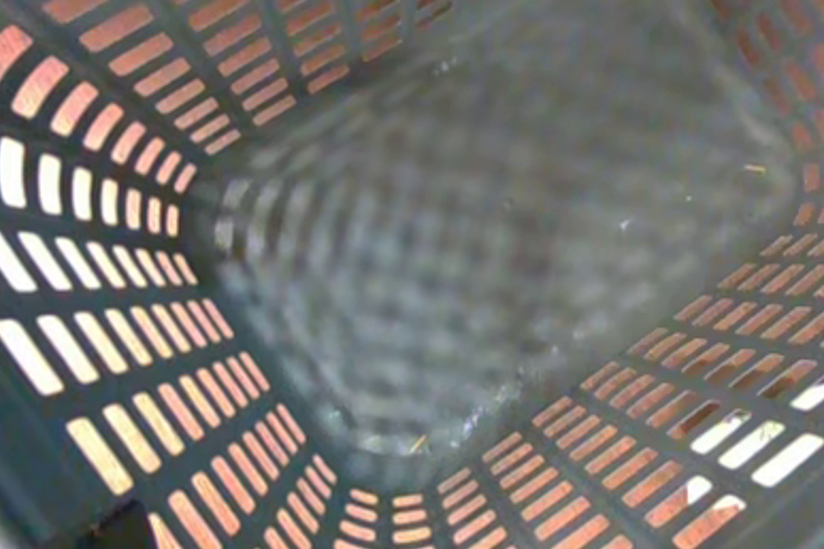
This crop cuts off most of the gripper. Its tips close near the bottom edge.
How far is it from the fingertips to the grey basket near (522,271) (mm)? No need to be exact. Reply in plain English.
Straight-line range from the fingertips to the grey basket near (522,271): 349 mm.
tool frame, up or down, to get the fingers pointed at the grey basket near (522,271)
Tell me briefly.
The gripper should go down.
